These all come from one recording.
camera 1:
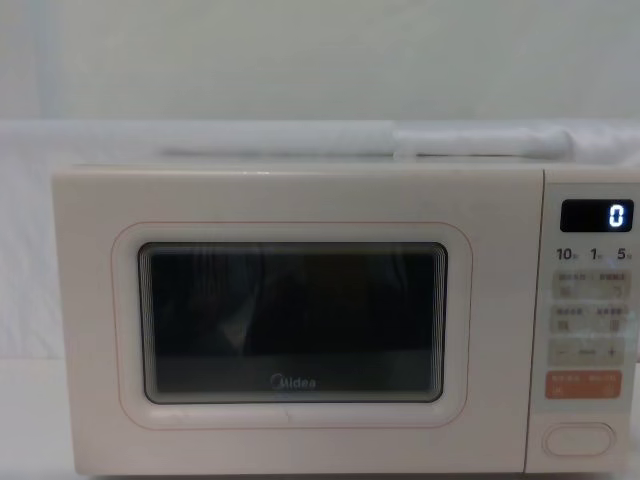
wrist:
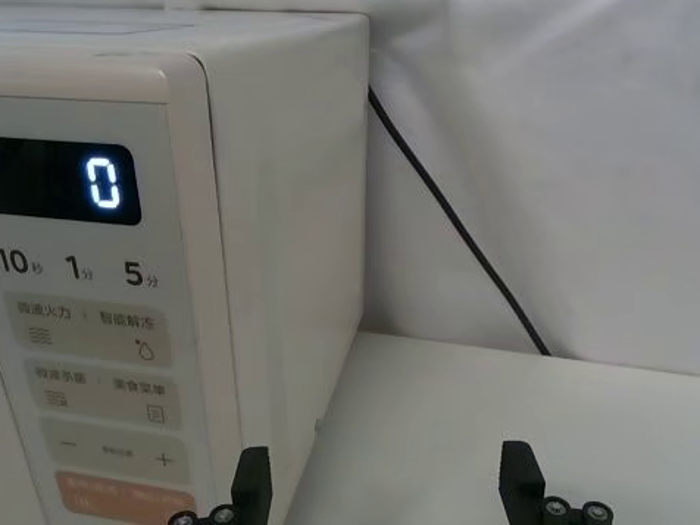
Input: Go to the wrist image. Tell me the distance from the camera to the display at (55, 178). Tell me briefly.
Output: Approximately 17.1 centimeters.
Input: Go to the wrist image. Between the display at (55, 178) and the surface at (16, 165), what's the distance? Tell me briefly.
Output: That's roughly 1.2 centimeters.
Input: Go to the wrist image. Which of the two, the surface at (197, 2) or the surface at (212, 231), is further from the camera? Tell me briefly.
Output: The surface at (197, 2) is further away.
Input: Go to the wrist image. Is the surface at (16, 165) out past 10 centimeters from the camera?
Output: yes
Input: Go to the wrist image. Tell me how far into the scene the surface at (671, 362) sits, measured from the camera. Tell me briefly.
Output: 45.2 centimeters from the camera.
